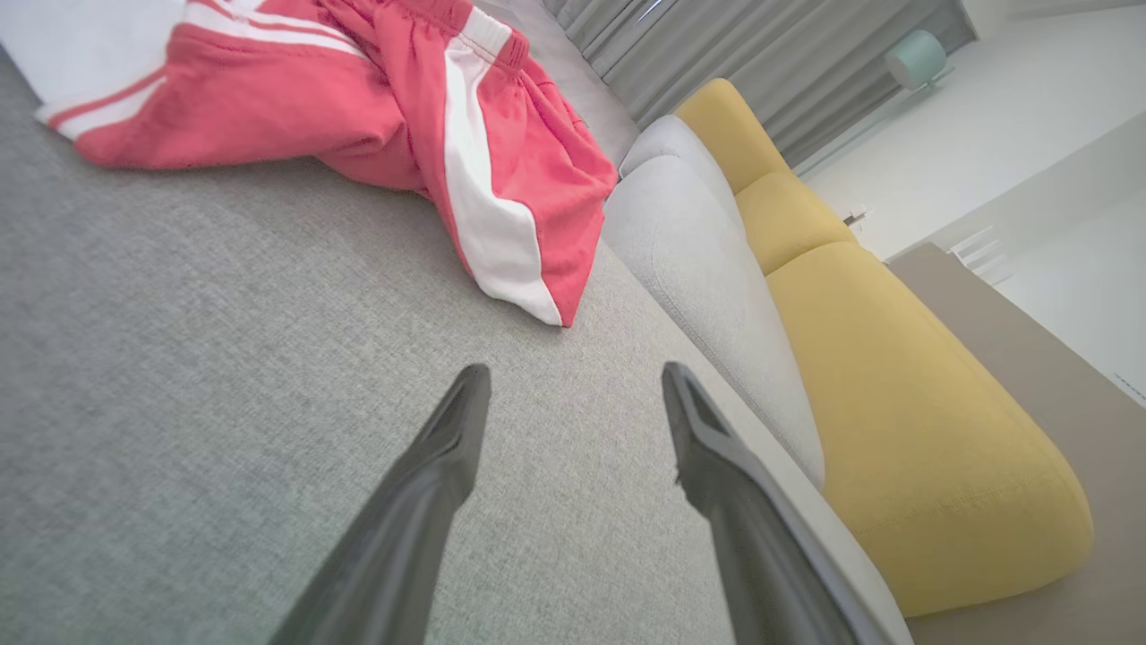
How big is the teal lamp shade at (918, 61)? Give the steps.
Real size ≈ 29.3 cm
Opposite edges: (901, 41), (933, 80)
Apparent size = √((933 − 901)² + (80 − 41)²) = 50 px
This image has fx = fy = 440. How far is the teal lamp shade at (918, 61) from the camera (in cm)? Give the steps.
Depth = focal length × real size ÷ apparent size = 440 × 29.3 ÷ 50 = 257.8 cm
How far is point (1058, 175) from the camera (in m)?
1.451
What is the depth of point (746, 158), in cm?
256.1
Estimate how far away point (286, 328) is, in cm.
14.6
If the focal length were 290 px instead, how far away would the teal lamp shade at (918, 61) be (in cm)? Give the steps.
Depth = focal length × real size ÷ apparent size = 290 × 29.3 ÷ 50 = 169.9 cm
